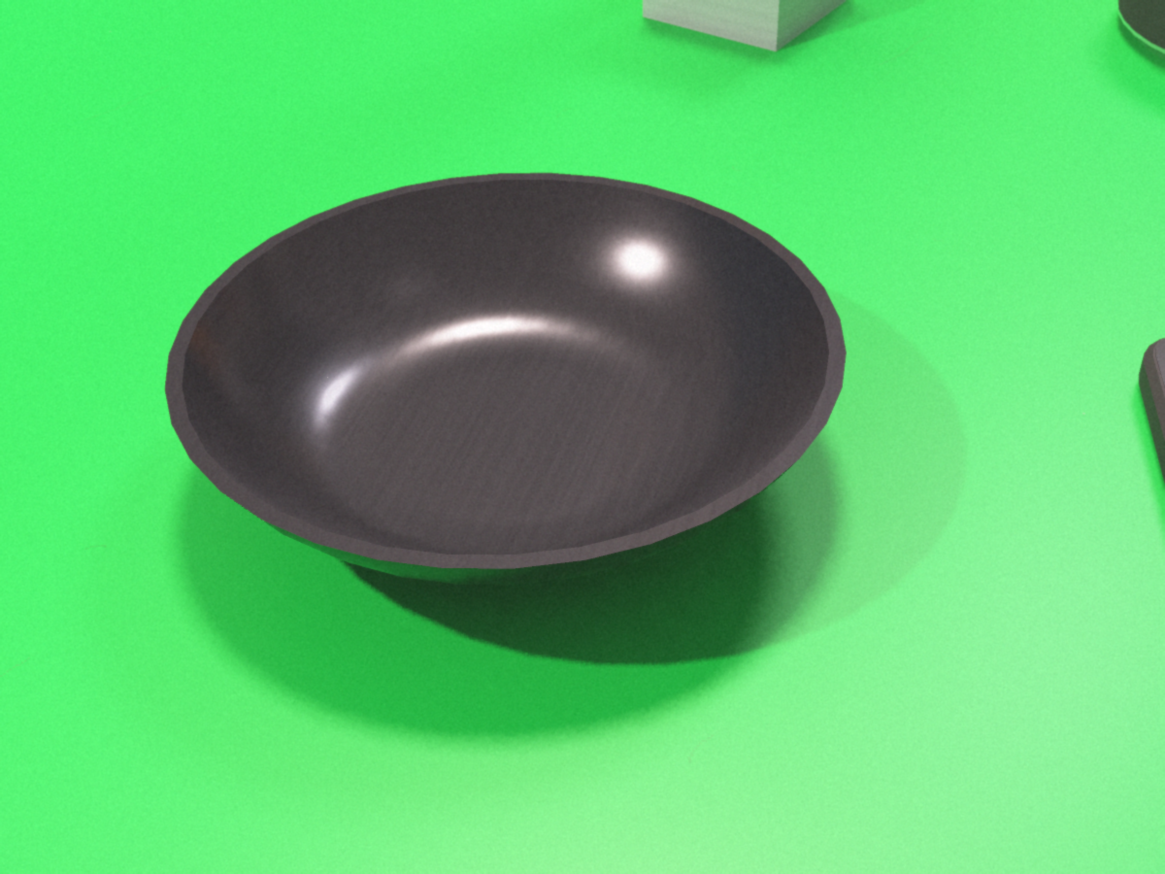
Q1. So how far away from us is the bowl located at (506, 376) in this picture?
1. 0.183 m
2. 0.490 m
3. 0.300 m
4. 0.112 m
A1. 3

Q2. Camera-to-pixel (624, 112) range?
1. 0.397 m
2. 0.217 m
A2. 1

Q3. Give me the range from the camera to pixel (352, 312).
1. 0.196 m
2. 0.125 m
3. 0.305 m
A3. 3

Q4. Pixel (749, 20) — depth?
1. 0.614 m
2. 0.423 m
A4. 2

